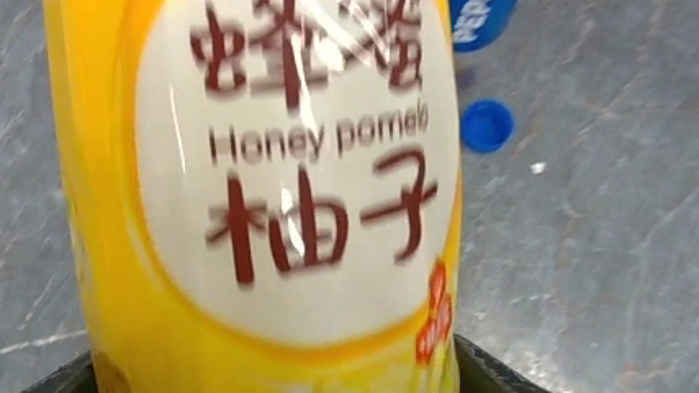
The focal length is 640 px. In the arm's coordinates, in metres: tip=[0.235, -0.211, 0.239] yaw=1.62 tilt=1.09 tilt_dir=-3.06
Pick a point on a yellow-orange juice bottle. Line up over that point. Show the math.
Yellow-orange juice bottle: pixel (254, 87)
Spot straight below the gripper: (282, 353)
Error right in the image ~ 0.002 m
Error up in the image ~ 0.028 m
Image right, in the arm's axes = (cos(yaw), sin(yaw)) = (cos(1.62), sin(1.62)) = (-0.049, 0.999)
Image up, in the arm's axes = (-sin(yaw), cos(yaw)) = (-0.999, -0.049)
Move = error right * image right + error up * image up = 0.002 * (-0.049, 0.999) + 0.028 * (-0.999, -0.049) = (-0.028, 0.001) m
Target = tip + move = (0.235, -0.211) + (-0.028, 0.001) = (0.207, -0.210) m
Distance to move = sqrt((-0.028)**2 + 0.001**2) = 0.028 m
Lined up before the move (within 0.02 m)? 0.028 >= 0.02, so no
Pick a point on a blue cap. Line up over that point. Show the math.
Blue cap: pixel (487, 123)
Spot straight below the gripper: (282, 353)
Error right in the image ~ 0.108 m
Error up in the image ~ 0.158 m
Image right, in the arm's axes = (cos(yaw), sin(yaw)) = (cos(1.62), sin(1.62)) = (-0.049, 0.999)
Image up, in the arm's axes = (-sin(yaw), cos(yaw)) = (-0.999, -0.049)
Move = error right * image right + error up * image up = 0.108 * (-0.049, 0.999) + 0.158 * (-0.999, -0.049) = (-0.163, 0.100) m
Target = tip + move = (0.235, -0.211) + (-0.163, 0.100) = (0.072, -0.111) m
Distance to move = sqrt((-0.163)**2 + 0.100**2) = 0.191 m
Lined up before the move (within 0.02 m)? 0.191 >= 0.02, so no
